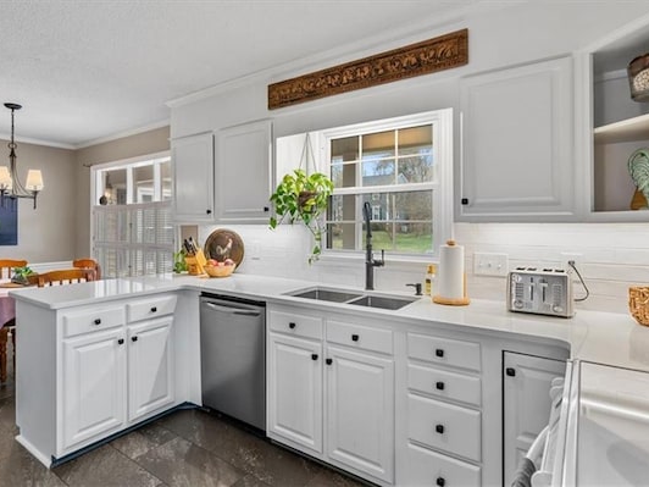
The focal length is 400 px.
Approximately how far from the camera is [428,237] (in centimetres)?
264

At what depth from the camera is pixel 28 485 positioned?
2.00 meters

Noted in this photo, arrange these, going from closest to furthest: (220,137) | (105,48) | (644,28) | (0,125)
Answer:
(644,28) → (105,48) → (220,137) → (0,125)

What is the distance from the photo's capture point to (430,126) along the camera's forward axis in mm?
2598

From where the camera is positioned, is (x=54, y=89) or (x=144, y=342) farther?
(x=54, y=89)

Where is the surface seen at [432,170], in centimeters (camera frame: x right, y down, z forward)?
(69, -47, 260)

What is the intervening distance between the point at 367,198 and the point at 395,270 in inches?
22.7

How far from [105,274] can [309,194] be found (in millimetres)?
3700

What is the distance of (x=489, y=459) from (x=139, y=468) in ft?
6.00

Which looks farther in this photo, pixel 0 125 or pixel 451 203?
pixel 0 125

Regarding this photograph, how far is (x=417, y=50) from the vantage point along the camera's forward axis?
232cm

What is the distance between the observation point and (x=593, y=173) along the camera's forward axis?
1837 millimetres

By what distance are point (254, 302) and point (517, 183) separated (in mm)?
1621

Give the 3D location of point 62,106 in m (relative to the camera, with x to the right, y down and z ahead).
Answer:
(-2.51, -1.31, 3.70)

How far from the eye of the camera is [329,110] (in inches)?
105

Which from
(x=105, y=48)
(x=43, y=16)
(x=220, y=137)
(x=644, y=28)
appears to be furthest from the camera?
(x=220, y=137)

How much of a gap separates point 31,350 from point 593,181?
3097 millimetres

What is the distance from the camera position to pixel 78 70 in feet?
9.37

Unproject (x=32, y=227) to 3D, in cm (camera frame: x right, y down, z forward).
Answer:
(-381, -21, 502)

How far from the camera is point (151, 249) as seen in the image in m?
4.49

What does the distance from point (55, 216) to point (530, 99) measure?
18.8ft

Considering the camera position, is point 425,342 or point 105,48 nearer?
point 425,342

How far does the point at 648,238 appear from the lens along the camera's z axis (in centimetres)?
195
